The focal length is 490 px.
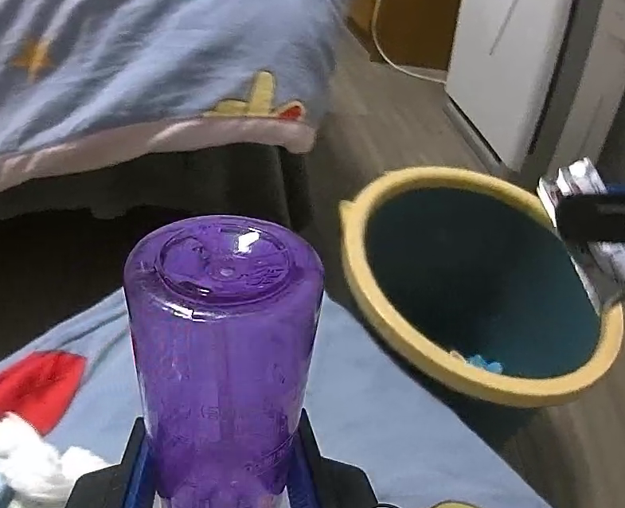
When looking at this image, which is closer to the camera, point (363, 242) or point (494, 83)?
point (363, 242)

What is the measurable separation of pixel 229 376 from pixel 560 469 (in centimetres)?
62.8

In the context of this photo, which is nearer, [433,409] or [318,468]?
[318,468]

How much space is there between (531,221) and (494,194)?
4.7 centimetres

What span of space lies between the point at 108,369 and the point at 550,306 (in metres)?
0.42

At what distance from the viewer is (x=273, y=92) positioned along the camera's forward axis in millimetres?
367

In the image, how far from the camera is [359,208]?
415mm

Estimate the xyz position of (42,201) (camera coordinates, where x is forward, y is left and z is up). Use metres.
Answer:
(0.523, 0.319, 0.070)

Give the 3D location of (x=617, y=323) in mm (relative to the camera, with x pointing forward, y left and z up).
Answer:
(357, -263, -49)

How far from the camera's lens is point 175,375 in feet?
0.25

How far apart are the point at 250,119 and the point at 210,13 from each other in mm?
99

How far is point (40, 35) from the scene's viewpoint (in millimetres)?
391

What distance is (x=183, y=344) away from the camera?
72 millimetres

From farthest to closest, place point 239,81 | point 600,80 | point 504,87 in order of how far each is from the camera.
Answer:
1. point 504,87
2. point 600,80
3. point 239,81

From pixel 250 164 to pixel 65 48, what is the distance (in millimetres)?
233

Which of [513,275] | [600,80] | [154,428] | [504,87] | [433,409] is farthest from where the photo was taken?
[504,87]

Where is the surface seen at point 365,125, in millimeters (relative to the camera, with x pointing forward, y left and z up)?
(1101, -128, 295)

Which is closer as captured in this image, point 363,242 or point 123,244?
point 363,242

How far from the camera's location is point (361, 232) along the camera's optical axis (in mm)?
393

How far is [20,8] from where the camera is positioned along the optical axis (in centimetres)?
38.3

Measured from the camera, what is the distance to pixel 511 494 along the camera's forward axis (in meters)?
0.27

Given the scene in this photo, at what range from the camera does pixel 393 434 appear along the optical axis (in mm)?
297

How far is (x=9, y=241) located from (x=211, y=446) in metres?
0.78
